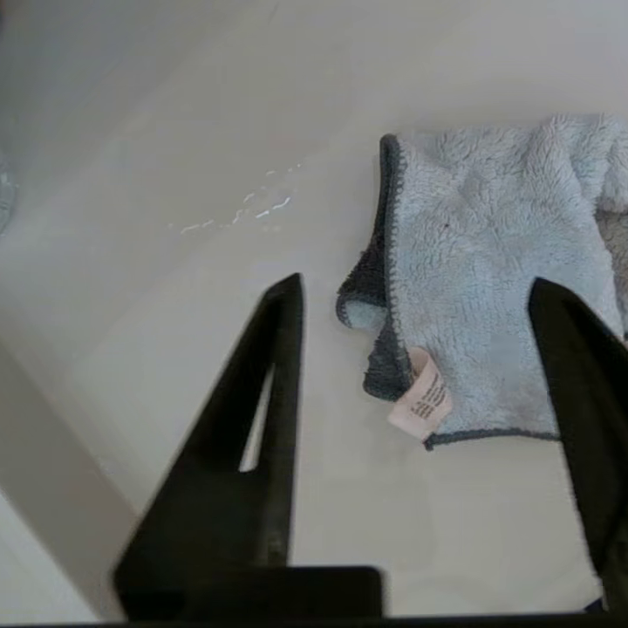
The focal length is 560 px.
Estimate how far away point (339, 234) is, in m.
0.280
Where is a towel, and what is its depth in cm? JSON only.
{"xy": [509, 280], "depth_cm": 21.6}
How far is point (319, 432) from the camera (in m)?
0.288
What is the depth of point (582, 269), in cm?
21.1
